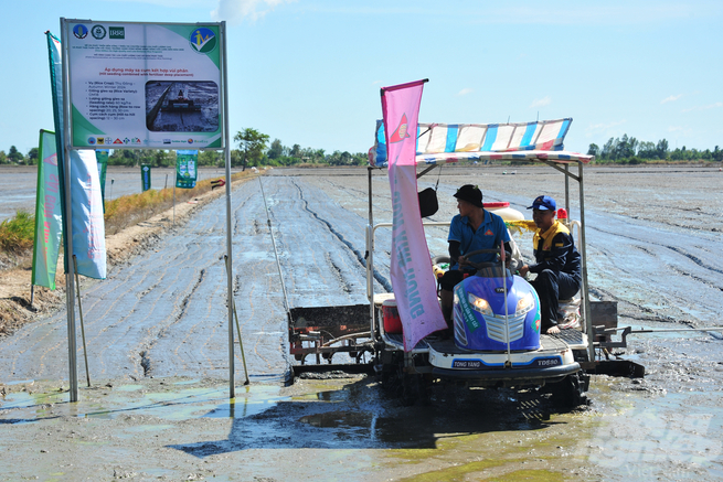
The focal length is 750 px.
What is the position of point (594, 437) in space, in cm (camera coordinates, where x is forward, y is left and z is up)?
(613, -191, -161)

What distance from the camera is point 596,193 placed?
40.3 metres

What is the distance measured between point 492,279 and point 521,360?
731 millimetres

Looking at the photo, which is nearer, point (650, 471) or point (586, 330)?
point (650, 471)

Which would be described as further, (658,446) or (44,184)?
(44,184)

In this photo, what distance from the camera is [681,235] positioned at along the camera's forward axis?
68.6 feet

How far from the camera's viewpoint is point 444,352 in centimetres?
643

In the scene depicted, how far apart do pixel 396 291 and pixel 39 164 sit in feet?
19.2

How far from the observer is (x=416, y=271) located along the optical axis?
263 inches

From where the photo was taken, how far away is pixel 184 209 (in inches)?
1349

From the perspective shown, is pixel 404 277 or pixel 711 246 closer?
pixel 404 277

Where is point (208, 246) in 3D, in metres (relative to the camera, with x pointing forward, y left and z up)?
(20.60, 4.23, -0.15)

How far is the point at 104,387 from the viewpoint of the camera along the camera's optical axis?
8.07 m

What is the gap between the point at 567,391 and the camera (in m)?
6.91

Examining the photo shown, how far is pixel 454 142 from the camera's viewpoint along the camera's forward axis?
7.02 metres

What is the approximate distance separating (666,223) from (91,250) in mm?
20724

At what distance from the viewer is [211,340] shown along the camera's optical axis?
10254mm

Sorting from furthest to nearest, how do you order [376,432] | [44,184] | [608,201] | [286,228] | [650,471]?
[608,201] > [286,228] > [44,184] > [376,432] > [650,471]

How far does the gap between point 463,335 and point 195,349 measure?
4.49 metres

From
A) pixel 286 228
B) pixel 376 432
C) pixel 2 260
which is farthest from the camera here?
pixel 286 228

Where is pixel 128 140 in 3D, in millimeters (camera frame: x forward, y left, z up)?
(7469, 2329, 1004)

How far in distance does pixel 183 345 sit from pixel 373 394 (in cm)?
330

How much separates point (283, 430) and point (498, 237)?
272 centimetres
